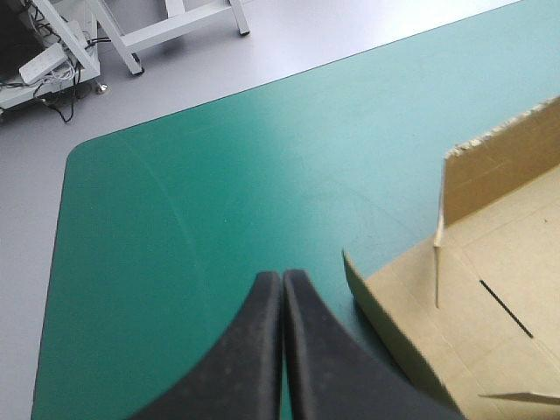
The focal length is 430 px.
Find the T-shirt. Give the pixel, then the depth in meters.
I can't spot any T-shirt.
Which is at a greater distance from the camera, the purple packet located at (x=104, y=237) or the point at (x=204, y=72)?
No purple packet in view, so I can't say.
